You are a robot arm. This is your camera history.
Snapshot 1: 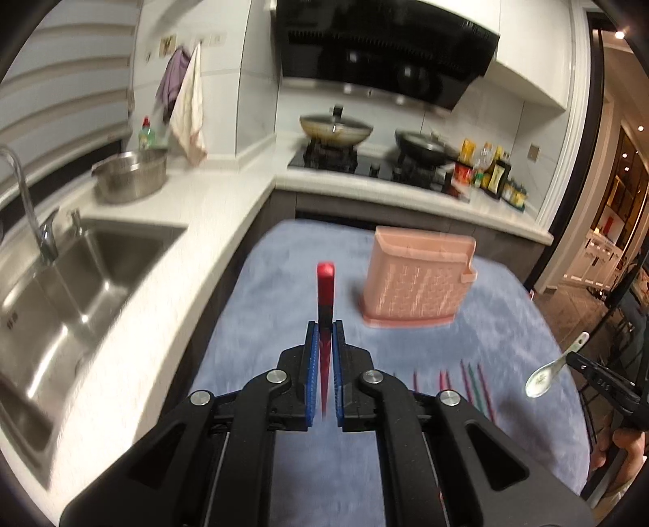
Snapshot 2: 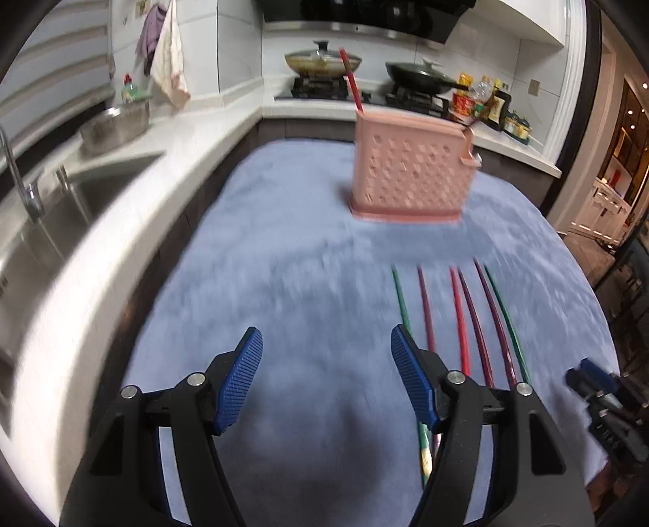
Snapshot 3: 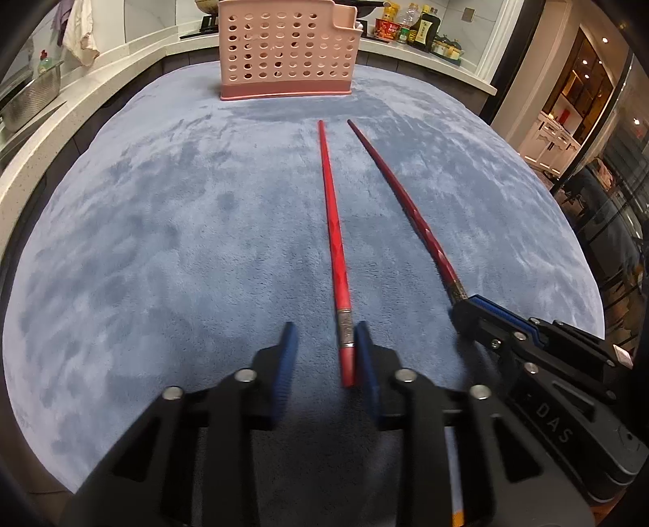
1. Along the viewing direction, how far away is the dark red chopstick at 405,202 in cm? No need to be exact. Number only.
18
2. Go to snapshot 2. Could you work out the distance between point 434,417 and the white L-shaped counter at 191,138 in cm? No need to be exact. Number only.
61
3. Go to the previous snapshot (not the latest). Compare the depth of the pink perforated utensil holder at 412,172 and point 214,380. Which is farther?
pink perforated utensil holder at 412,172
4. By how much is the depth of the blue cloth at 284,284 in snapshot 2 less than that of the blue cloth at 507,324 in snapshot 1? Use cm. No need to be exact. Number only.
15
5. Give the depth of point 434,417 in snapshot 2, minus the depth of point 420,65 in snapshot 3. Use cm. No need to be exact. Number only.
-60
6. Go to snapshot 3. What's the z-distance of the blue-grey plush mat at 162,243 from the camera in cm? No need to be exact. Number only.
13
